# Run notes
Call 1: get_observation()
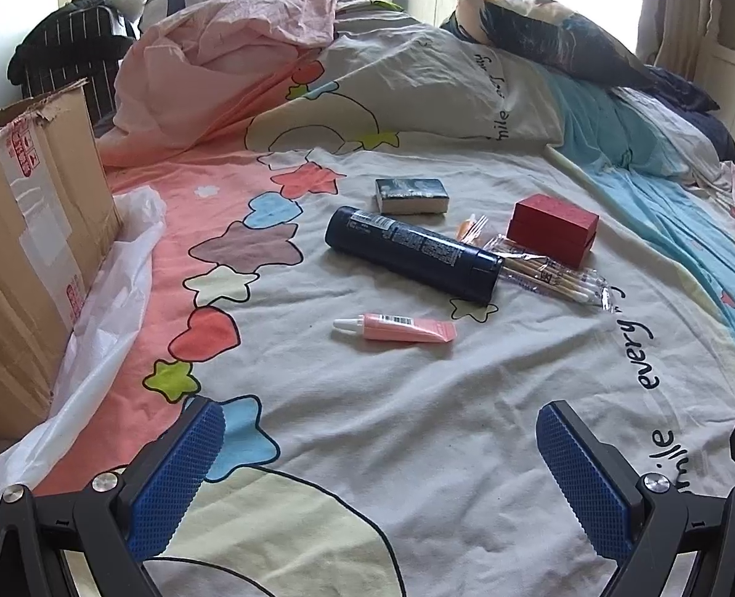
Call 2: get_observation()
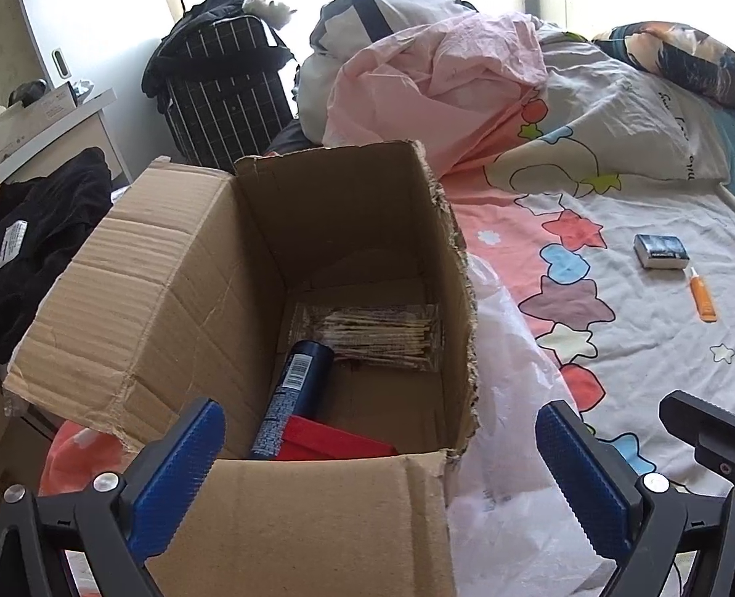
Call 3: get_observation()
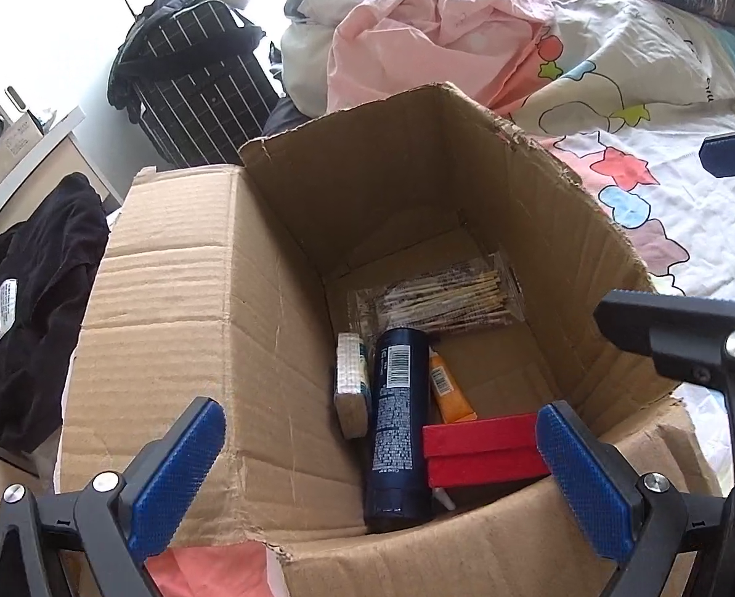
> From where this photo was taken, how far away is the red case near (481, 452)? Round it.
Approximately 18 cm.
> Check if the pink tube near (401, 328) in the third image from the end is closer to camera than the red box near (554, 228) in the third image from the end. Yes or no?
Yes.
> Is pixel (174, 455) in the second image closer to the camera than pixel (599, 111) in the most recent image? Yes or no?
Yes.
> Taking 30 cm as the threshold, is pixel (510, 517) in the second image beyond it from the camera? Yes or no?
No.
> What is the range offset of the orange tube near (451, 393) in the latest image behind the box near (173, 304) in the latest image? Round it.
Approximately 9 cm.
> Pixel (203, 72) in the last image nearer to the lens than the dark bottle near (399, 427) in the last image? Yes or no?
No.
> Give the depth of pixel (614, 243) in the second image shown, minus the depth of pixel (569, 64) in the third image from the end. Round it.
-14 cm.
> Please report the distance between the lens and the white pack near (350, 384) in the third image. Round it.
Approximately 23 cm.
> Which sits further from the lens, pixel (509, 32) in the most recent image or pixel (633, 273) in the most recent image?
Pixel (509, 32) in the most recent image.
